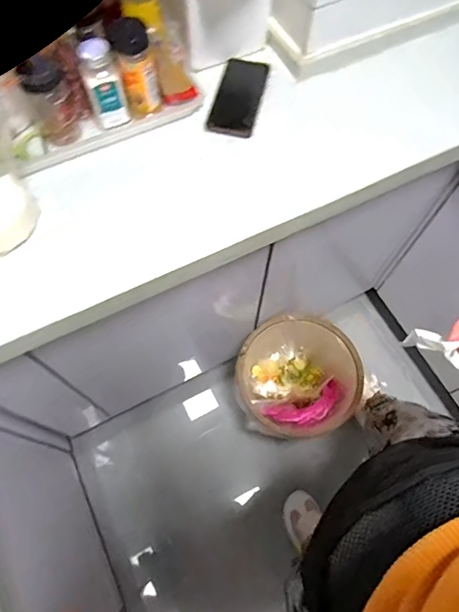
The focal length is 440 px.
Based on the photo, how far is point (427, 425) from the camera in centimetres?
69.3

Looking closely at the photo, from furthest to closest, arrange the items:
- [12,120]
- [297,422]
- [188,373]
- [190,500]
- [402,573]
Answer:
[188,373] → [190,500] → [297,422] → [12,120] → [402,573]

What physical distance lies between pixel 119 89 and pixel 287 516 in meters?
1.073

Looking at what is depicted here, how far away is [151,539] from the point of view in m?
1.751

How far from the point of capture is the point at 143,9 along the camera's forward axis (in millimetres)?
596

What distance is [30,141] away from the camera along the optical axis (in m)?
0.673

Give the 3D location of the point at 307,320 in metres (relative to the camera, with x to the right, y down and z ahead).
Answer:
(0.198, 0.038, 1.123)

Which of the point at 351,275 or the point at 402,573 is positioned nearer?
the point at 402,573

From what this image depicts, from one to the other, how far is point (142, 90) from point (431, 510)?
64.0 cm

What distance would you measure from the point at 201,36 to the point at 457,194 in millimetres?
627

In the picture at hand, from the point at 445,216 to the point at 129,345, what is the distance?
5.227 ft

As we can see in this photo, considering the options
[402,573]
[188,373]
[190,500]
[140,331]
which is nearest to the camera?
[402,573]

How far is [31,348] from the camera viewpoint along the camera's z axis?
661 mm

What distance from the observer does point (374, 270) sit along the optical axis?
1.402 m

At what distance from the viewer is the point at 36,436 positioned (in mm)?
927

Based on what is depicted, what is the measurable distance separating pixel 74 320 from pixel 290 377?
641 mm

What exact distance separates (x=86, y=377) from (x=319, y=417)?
4.201ft

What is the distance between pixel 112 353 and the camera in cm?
212.2

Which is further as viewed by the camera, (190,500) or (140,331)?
(140,331)

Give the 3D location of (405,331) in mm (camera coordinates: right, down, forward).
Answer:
(521, 75, 1308)

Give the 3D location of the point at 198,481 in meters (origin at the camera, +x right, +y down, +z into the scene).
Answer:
(-0.136, 0.768, 1.930)

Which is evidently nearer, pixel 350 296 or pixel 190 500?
pixel 350 296

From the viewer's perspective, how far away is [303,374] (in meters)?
1.165
